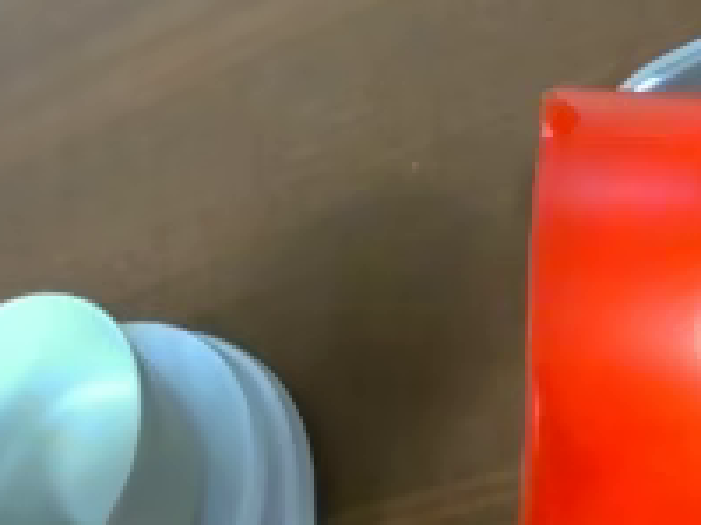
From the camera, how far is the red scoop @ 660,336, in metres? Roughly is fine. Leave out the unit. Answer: 0.09
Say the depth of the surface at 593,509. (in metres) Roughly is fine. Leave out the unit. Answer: 0.09
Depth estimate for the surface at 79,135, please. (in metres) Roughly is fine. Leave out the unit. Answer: 0.59
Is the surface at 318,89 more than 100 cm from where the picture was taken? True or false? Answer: False
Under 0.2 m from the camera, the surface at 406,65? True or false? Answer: False
